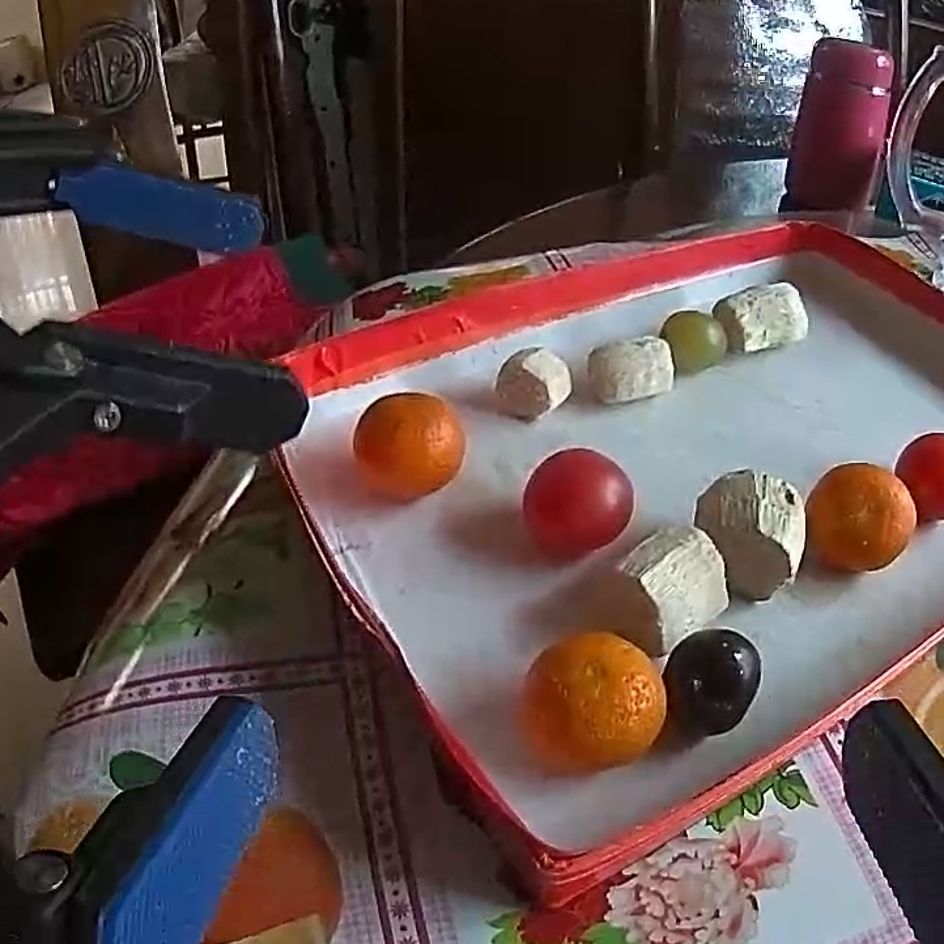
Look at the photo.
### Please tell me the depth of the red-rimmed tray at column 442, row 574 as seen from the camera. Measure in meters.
approx. 0.241 meters

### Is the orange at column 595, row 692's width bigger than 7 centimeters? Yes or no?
no

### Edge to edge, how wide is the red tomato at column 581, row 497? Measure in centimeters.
approx. 3.3 centimeters

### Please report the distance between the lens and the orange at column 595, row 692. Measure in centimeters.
approx. 18.1 centimeters

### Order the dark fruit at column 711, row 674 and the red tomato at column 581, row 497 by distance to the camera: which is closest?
the dark fruit

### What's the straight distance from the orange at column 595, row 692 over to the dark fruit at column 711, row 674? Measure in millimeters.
approx. 31 millimeters

